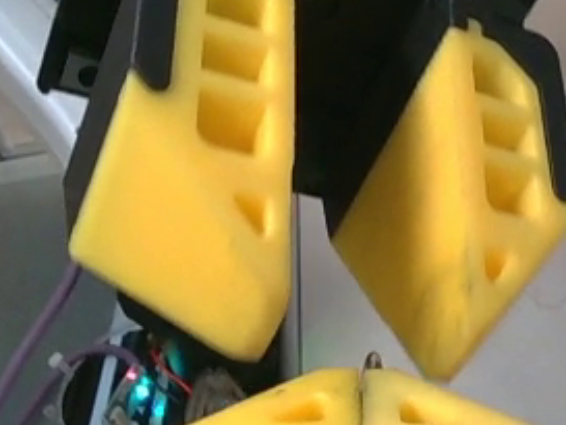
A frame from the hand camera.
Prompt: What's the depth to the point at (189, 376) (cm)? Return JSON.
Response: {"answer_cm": 47.2}

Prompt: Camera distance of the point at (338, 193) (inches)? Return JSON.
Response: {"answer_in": 7.2}

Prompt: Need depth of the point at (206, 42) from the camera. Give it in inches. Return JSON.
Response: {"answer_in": 4.8}

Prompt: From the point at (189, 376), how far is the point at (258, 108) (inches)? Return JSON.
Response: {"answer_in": 14.7}

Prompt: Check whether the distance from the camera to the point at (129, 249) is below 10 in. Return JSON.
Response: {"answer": true}

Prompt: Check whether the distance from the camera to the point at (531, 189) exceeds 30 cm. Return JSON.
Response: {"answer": false}

